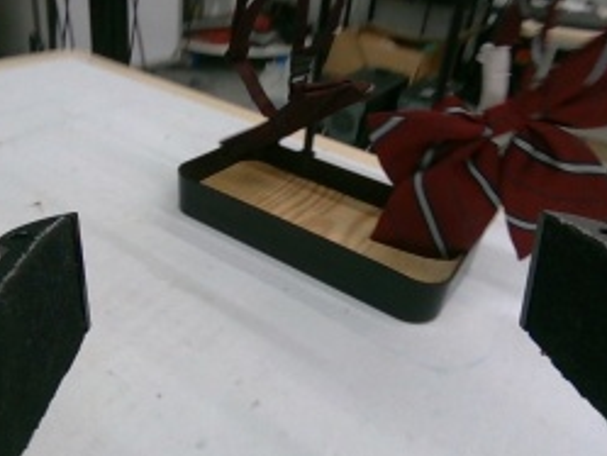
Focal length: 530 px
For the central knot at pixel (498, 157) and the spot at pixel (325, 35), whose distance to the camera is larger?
the spot at pixel (325, 35)
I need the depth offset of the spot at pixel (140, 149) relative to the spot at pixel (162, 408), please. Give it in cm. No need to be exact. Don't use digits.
twenty-two centimetres
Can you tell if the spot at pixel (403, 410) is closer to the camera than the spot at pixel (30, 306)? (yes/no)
no
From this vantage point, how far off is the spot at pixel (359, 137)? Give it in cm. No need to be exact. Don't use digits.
one hundred seventy-one centimetres
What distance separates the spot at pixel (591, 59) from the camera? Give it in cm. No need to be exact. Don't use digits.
twenty-six centimetres
